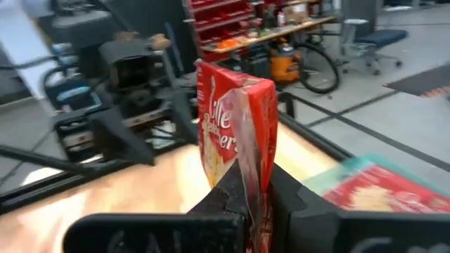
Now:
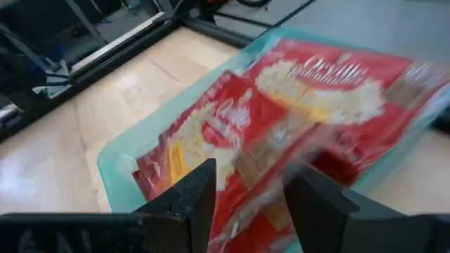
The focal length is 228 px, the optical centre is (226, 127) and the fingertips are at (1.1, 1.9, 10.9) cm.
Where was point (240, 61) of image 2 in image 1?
[337, 173]
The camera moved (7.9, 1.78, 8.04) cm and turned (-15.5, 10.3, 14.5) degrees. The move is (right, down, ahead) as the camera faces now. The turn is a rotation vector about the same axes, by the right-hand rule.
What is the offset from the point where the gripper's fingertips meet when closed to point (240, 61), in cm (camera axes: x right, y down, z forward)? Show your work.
Same point in image 1: (337, 173)
Lens distortion: small
With the camera's turn undone = (337, 173) rotated by (15.5, -10.3, -14.5) degrees = (290, 88)
Shift in x = 290 - 240 = 50 px
Pixels from centre = 290 - 226 = 64 px
Depth = (focal length * move right - pixels from centre * move ahead) / shift = (228 * 7.9 - 64 * 8.04) / 50 = (1801.2 - 514.56) / 50 = 1286.64 / 50 = 25.7 cm
Right of the camera = (x - centre x) * depth / focal length = (240 - 226) * 25.7 / 228 = 1.6 cm
Down from the camera = (y - centre y) * depth / focal length = (61 - 127) * 25.7 / 228 = -7.4 cm
From the fingertips = (right, down, depth) - fingertips = (1.6, -7.4, 25.7) - (1.1, 1.9, 10.9) = (0.5, -9.3, 14.8) cm
Would closing now pinch that exact spot? no
